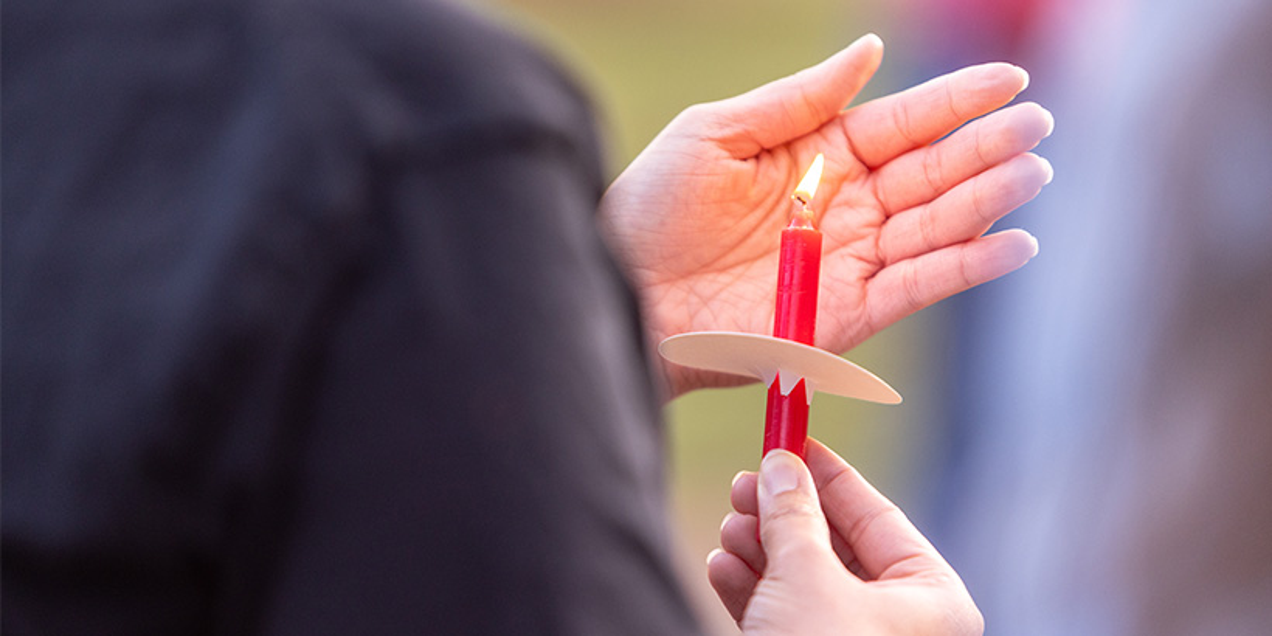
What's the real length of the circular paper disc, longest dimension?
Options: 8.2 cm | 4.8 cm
8.2 cm
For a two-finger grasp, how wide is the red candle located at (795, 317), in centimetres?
1.5 cm
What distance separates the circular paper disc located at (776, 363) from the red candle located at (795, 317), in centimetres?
2.2 cm
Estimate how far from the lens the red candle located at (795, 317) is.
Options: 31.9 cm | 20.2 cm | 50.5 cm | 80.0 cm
50.5 cm
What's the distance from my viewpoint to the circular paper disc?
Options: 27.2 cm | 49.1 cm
49.1 cm
